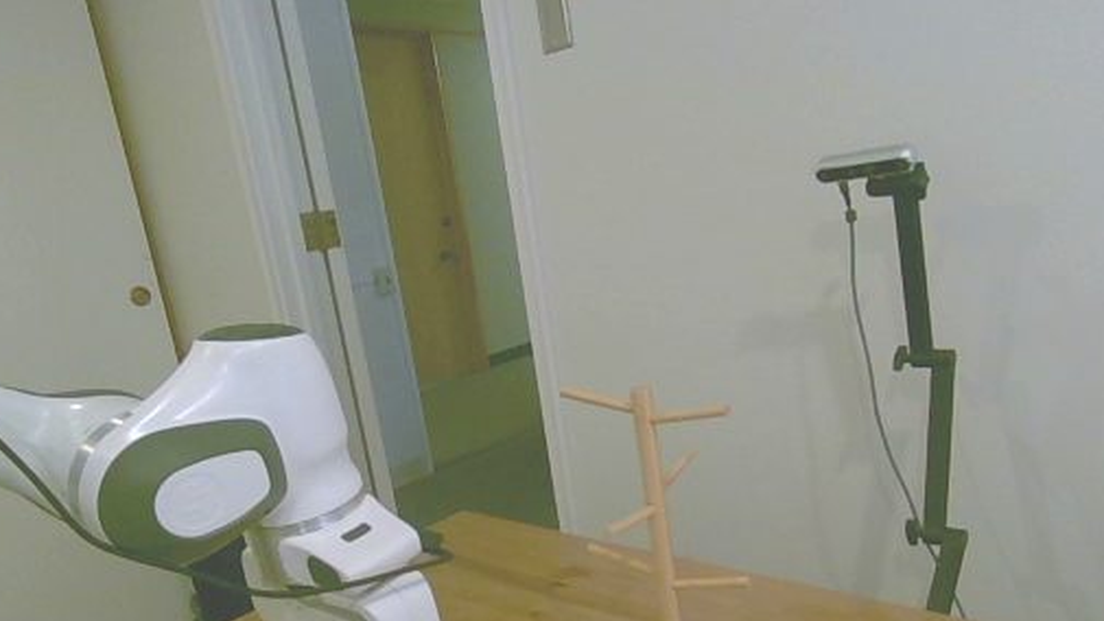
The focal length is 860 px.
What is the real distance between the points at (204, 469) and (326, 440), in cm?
8.9
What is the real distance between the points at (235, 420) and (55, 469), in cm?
11.8
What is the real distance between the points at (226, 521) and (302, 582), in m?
0.089
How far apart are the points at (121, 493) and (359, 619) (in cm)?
18.6
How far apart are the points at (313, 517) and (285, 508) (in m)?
0.020
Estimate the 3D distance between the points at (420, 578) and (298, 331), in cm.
18.7
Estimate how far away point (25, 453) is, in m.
0.546
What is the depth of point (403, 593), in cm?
58.2
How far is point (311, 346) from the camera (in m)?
0.571
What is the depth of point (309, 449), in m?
0.568
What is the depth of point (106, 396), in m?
0.593
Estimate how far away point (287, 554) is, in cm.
58.1
